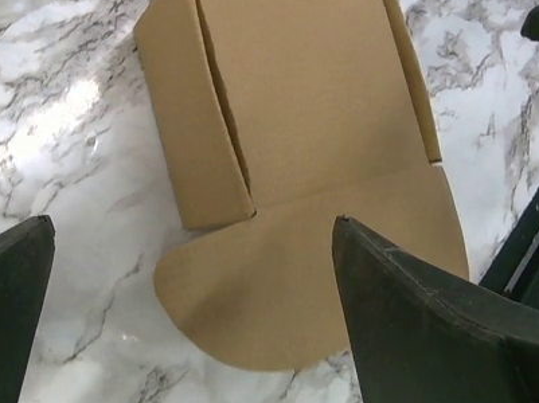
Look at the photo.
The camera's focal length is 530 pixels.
how far is the box at (288, 93) in front of gripper along the direction its pointing
A: 8 cm
B: 3 cm
C: 5 cm
A
Is the robot's tool lined up with the box at (288, 93), allowing 3 cm of error?
A: Yes
B: No
B
